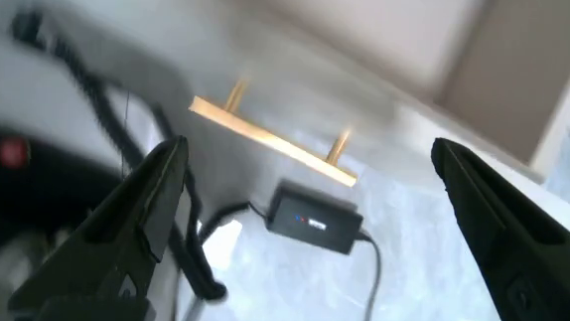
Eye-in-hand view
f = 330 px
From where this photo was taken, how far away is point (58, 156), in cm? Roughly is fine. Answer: ~45 centimeters.
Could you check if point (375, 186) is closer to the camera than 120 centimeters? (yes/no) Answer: Yes.
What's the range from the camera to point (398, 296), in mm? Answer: ~939 millimeters.
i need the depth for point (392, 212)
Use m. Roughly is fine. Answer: ~0.85 meters.
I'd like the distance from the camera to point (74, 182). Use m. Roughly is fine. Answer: ~0.46 meters.
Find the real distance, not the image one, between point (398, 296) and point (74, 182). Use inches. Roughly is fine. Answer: ~34 inches.
